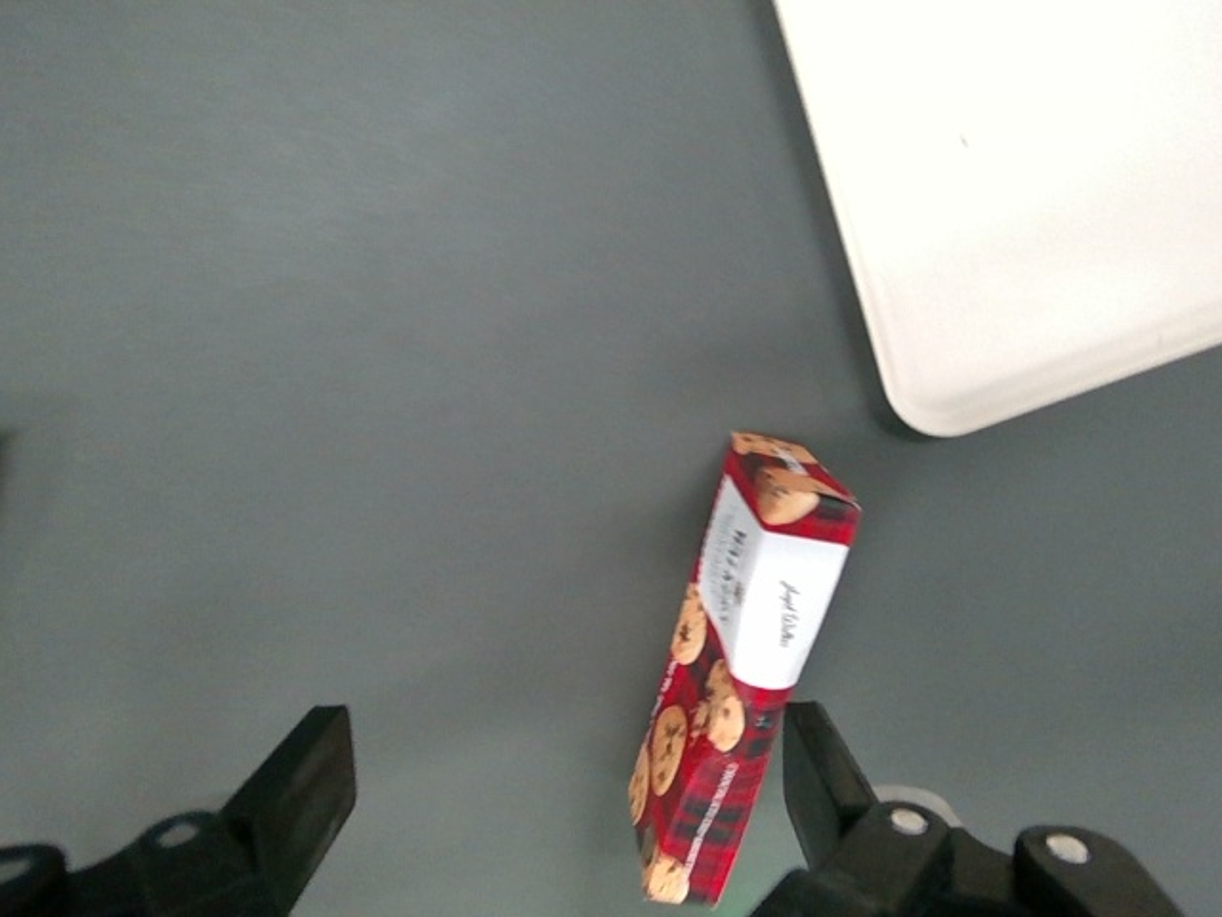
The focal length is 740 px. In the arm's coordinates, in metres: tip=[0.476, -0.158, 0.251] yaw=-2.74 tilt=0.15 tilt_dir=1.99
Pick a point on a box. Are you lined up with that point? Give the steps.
Box: pixel (778, 535)
Where the gripper would land: (588, 426)
Gap right in the image ≈ 0.084 m
Gap up in the image ≈ -0.030 m
Image right, in the arm's axes = (cos(yaw), sin(yaw)) = (cos(-2.74), sin(-2.74)) = (-0.920, -0.391)
Image up, in the arm's axes = (-sin(yaw), cos(yaw)) = (0.391, -0.920)
Move = gap right · image right + gap up · image up = 0.084 · (-0.920, -0.391) + (-0.030) · (0.391, -0.920) = (-0.089, -0.005) m
Target = tip + move = (0.476, -0.158) + (-0.089, -0.005) = (0.387, -0.163) m
Length of the move = √((-0.089)² + (-0.005)²) = 0.089 m
Lined up (within 0.02 m)? 0.089 ≥ 0.02, so no
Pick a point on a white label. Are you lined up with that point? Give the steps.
White label: pixel (766, 581)
Where the gripper would land: (588, 426)
Gap right in the image ≈ 0.081 m
Gap up in the image ≈ -0.053 m
Image right, in the arm's axes = (cos(yaw), sin(yaw)) = (cos(-2.74), sin(-2.74)) = (-0.920, -0.391)
Image up, in the arm's axes = (-sin(yaw), cos(yaw)) = (0.391, -0.920)
Move = gap right · image right + gap up · image up = 0.081 · (-0.920, -0.391) + (-0.053) · (0.391, -0.920) = (-0.095, 0.017) m
Target = tip + move = (0.476, -0.158) + (-0.095, 0.017) = (0.381, -0.141) m
Length of the move = √((-0.095)² + 0.017²) = 0.097 m
Lined up (within 0.02 m)? 0.097 ≥ 0.02, so no
